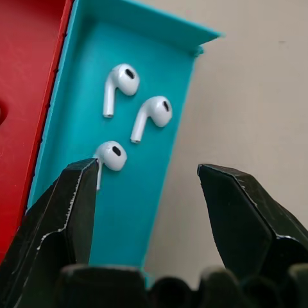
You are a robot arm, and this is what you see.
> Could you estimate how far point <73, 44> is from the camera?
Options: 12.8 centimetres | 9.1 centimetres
12.8 centimetres
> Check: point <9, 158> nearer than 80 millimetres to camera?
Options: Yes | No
No
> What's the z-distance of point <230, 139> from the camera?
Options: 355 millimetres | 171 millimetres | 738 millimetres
171 millimetres
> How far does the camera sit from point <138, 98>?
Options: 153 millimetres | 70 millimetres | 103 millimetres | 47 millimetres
153 millimetres
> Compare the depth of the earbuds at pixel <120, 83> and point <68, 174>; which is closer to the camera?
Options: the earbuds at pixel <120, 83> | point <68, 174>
point <68, 174>
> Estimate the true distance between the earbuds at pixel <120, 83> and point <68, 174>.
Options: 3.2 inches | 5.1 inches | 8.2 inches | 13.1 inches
3.2 inches
